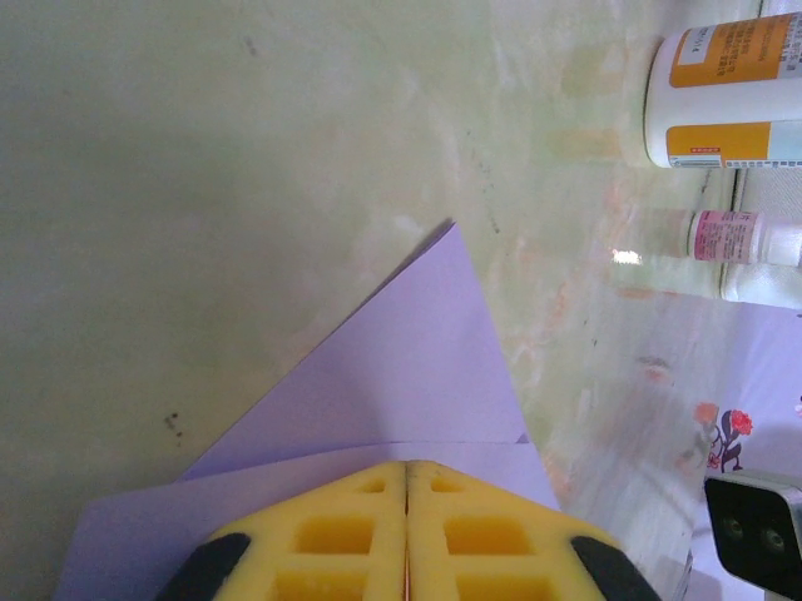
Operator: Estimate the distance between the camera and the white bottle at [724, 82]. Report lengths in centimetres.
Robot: 16.3
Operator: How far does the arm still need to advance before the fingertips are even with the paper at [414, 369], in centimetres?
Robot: 1.0
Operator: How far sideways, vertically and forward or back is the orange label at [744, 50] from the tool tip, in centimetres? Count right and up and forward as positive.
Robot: [11.0, 6.6, 11.3]
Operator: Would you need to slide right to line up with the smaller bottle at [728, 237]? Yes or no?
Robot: yes
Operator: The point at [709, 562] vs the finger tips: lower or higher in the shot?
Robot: lower
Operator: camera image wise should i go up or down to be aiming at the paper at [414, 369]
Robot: up
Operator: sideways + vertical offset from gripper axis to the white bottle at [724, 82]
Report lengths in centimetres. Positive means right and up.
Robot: [10.5, 5.7]
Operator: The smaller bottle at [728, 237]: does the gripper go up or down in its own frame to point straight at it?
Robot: down
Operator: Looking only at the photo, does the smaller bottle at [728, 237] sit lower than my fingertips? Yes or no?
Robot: no
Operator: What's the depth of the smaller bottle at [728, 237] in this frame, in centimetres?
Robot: 26.7
